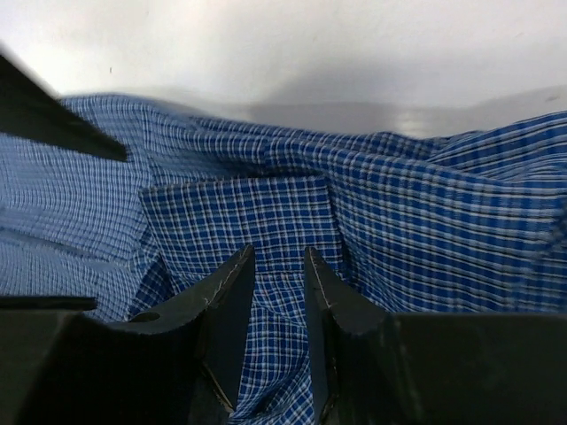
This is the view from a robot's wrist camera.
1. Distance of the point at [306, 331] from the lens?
203 millimeters
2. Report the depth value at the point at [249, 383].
196 millimeters
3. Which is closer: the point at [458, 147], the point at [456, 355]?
the point at [456, 355]
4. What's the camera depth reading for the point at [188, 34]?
254 millimeters
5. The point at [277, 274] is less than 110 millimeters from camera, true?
no
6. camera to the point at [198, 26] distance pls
249 millimeters
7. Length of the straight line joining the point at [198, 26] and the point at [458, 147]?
199 millimeters
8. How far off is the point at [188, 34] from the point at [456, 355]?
280 millimeters
